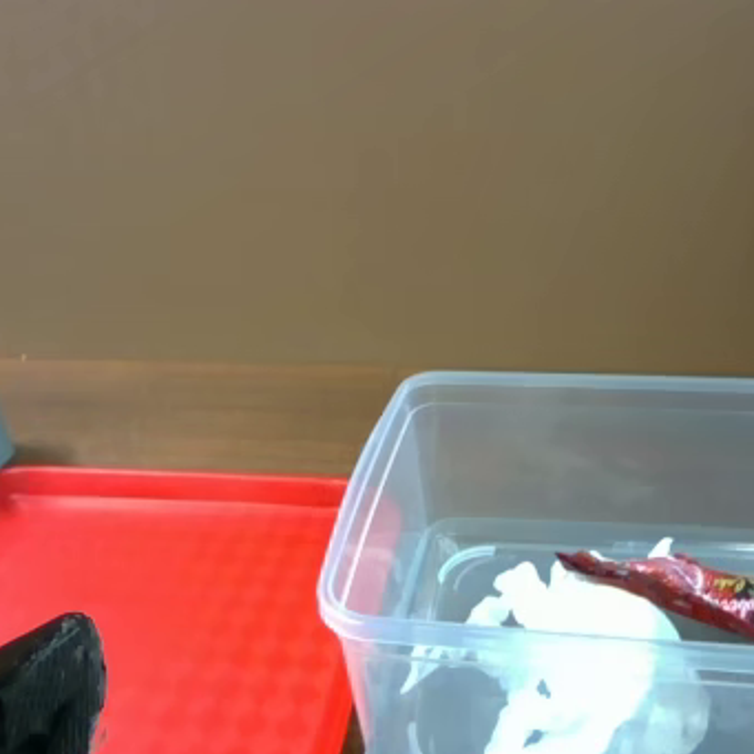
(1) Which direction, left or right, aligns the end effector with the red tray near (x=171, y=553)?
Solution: left
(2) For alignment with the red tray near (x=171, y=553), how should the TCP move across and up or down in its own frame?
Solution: 6.2 inches left, 7.1 inches down
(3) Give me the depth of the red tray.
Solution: 15.8 inches
